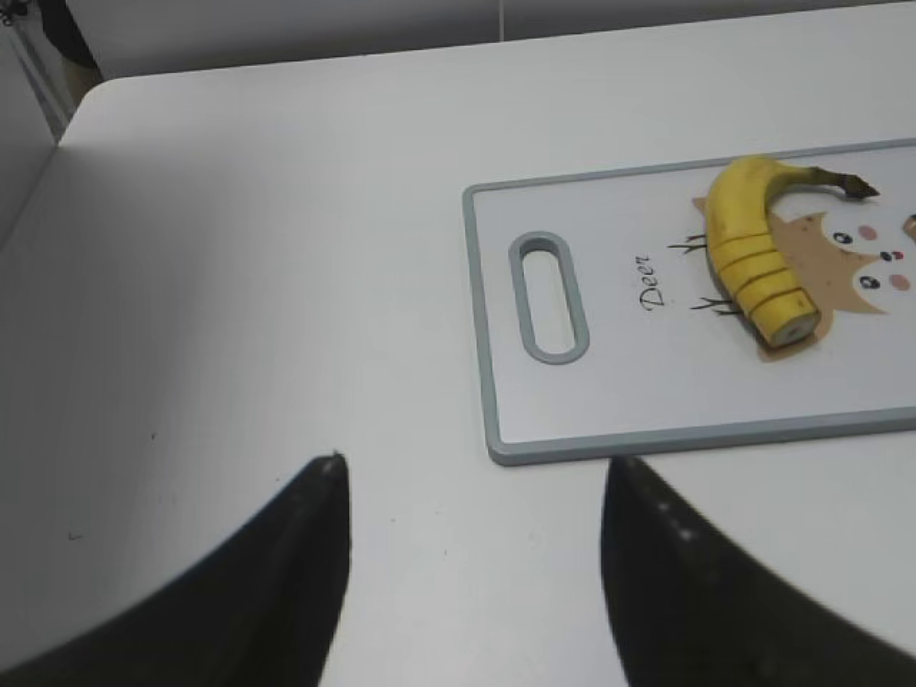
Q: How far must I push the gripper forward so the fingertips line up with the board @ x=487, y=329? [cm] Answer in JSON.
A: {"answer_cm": 30.4}
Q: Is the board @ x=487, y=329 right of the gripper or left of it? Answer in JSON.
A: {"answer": "right"}
